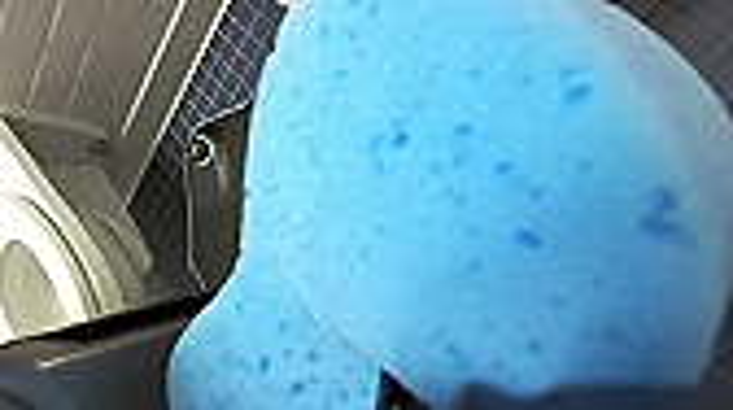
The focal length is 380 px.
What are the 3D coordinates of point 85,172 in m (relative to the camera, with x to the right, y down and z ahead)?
(-0.680, -0.091, 0.950)

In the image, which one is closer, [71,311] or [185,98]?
[71,311]

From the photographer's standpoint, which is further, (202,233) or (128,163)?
(128,163)

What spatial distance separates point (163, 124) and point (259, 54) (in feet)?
1.263

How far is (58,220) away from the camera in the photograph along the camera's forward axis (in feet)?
2.253

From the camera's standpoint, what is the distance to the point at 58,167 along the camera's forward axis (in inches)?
35.76

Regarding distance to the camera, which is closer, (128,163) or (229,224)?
(229,224)

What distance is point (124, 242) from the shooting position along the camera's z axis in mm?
783

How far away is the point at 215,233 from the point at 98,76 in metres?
0.627

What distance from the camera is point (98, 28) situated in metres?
0.905

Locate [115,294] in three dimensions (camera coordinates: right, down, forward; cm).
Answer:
(-42.3, 15.1, 66.7)

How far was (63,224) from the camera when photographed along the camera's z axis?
2.244 ft

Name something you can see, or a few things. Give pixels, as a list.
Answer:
- sponge [469, 185]

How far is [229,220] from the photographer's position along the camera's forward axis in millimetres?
639

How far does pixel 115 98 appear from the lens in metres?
1.009

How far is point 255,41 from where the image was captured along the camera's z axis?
3.105ft

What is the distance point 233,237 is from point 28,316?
1.596ft

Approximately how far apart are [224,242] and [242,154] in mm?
150
